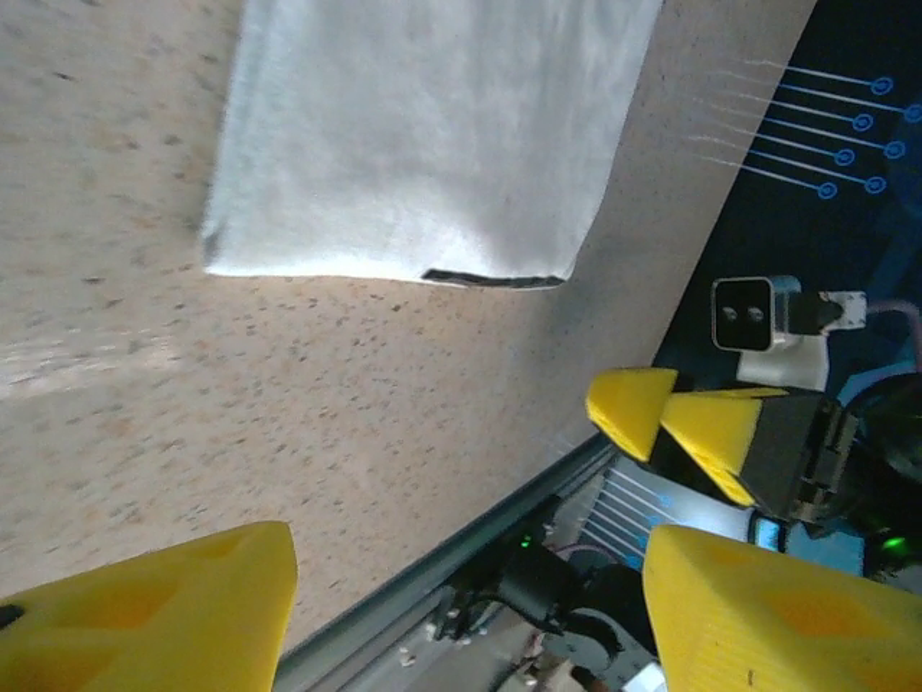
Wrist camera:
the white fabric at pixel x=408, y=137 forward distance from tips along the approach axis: 3.8 inches
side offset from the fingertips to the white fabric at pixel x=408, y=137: 0.7 inches to the left
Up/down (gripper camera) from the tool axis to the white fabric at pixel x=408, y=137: up
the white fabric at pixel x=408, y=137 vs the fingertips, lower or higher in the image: higher
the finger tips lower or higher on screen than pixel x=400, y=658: higher
